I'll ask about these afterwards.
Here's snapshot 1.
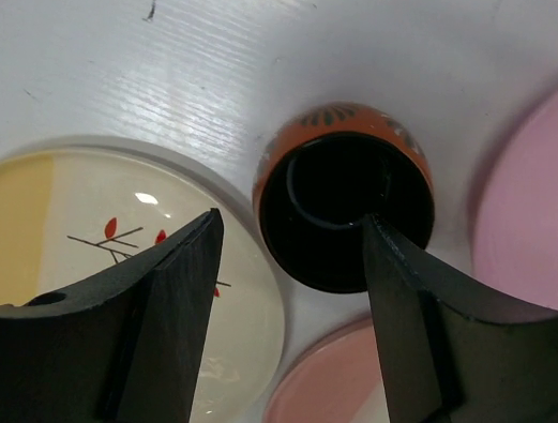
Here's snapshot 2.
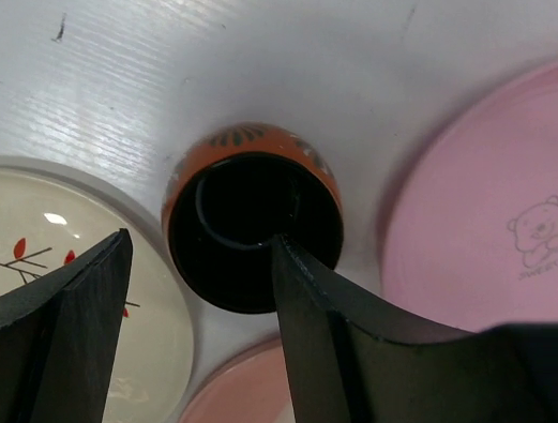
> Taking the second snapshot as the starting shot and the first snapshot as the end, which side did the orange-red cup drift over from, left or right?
left
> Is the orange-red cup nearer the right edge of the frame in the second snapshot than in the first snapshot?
no
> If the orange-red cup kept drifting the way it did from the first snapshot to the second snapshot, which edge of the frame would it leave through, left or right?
left
